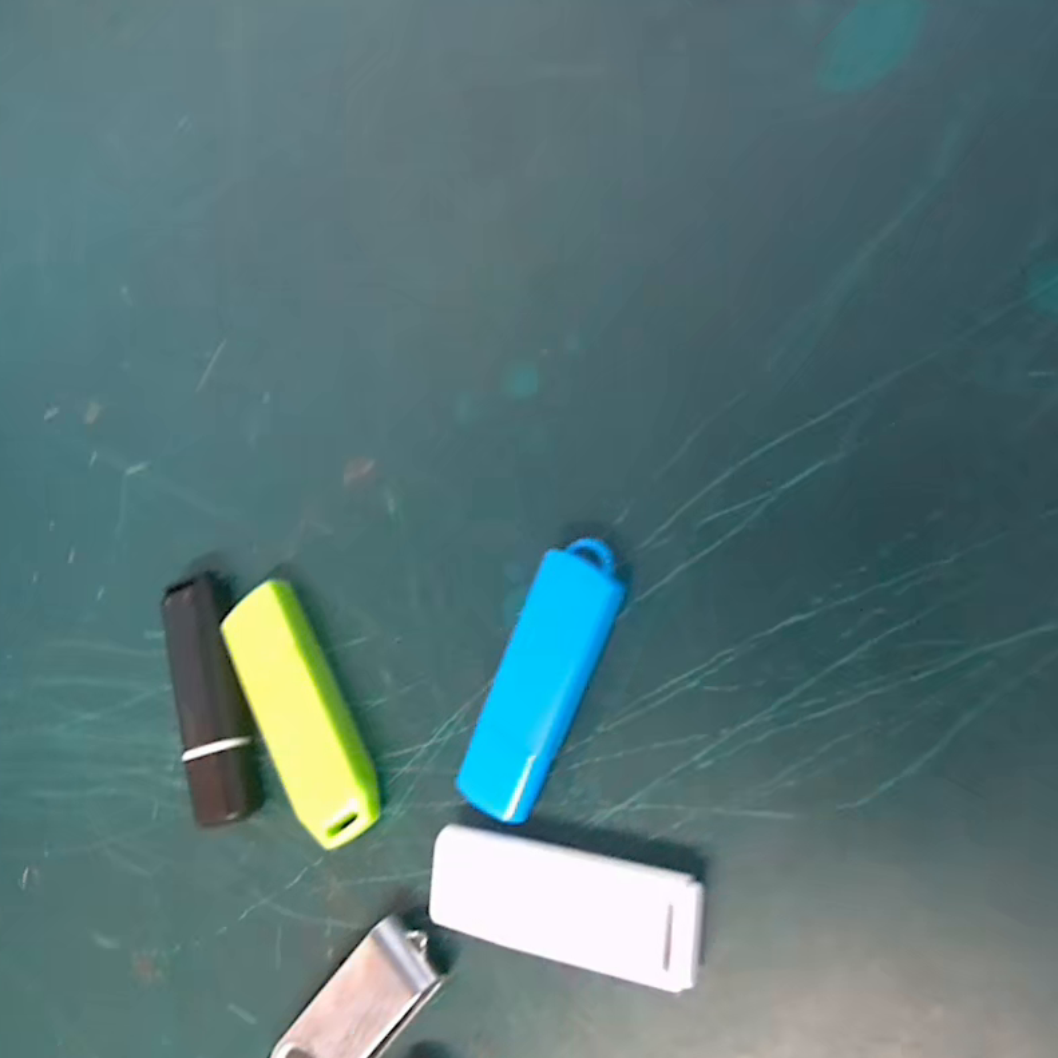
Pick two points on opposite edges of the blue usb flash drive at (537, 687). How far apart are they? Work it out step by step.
Physical span ≈ 5.7 cm
Endpoints: (485, 812), (599, 541)
Apparent span = sqrt((599 - 485)^2 + (812 - 541)^2) = 294 px
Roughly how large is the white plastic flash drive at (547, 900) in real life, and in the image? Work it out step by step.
Physical span ≈ 5.7 cm
Endpoints: (432, 872), (698, 938)
Apparent span = sqrt((698 - 432)^2 + (938 - 872)^2) = 274 px
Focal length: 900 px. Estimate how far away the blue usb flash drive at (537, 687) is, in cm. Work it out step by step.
Depth = focal length * physical span / apparent span = 900 * 5.7 / 294 = 17.4 cm
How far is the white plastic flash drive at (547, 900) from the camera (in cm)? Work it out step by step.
Depth = focal length * physical span / apparent span = 900 * 5.7 / 274 = 18.7 cm
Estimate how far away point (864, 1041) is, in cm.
15.9
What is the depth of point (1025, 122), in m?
0.15
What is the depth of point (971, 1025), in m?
0.15
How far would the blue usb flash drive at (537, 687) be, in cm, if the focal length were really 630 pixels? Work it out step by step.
Depth = focal length * physical span / apparent span = 630 * 5.7 / 294 = 12.2 cm
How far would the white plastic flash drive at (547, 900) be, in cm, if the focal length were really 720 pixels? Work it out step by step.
Depth = focal length * physical span / apparent span = 720 * 5.7 / 274 = 15.0 cm
